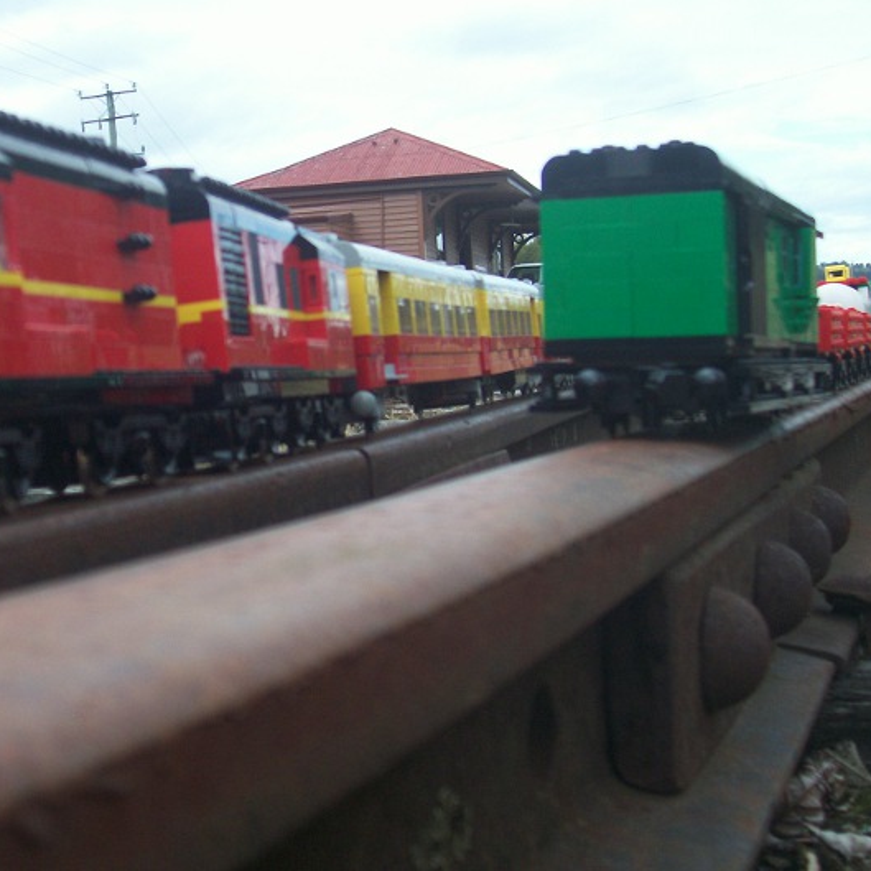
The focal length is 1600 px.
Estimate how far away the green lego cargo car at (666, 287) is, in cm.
62.9
